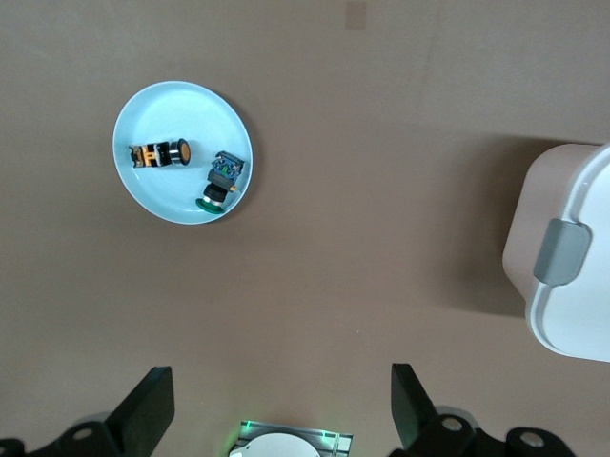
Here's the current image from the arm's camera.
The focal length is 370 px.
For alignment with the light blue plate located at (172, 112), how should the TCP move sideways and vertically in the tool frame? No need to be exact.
Move the gripper 17 centimeters left and 19 centimeters up.

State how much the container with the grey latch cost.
Can't tell from the photo.

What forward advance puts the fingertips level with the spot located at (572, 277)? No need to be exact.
Roughly 20 centimeters ahead of the tips.

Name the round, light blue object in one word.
Plate

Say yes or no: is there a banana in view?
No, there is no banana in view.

